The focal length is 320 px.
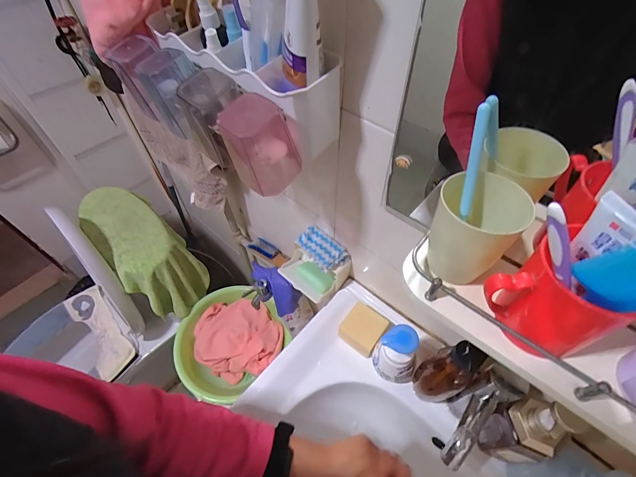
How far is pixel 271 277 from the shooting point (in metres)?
0.837

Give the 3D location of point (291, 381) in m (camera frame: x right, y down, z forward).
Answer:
(-0.050, 0.267, 0.604)

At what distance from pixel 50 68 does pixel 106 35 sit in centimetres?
71.3

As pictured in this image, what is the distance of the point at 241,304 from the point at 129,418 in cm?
75.4

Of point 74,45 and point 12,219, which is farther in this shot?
point 12,219

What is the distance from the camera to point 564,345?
29.0 centimetres

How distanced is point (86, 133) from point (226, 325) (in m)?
0.812

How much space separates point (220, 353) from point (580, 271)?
3.131 ft

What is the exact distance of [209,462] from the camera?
14.35 inches

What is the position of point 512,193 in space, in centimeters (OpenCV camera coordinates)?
(19.2, -4.4, 32.0)

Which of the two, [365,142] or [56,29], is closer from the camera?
[365,142]

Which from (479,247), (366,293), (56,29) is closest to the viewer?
(479,247)

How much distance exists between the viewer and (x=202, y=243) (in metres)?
1.497

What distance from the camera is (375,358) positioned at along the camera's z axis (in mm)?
583

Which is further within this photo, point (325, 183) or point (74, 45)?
point (74, 45)

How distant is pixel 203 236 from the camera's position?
1446mm

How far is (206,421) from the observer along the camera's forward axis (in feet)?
1.218

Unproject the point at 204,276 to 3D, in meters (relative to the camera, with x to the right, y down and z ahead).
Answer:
(-0.366, 0.124, 1.052)

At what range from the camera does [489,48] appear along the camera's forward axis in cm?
62.0

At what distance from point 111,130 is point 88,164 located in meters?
0.294

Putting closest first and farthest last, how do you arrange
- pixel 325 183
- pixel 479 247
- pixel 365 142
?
pixel 479 247, pixel 365 142, pixel 325 183

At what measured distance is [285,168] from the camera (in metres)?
0.406

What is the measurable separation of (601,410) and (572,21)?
598 mm
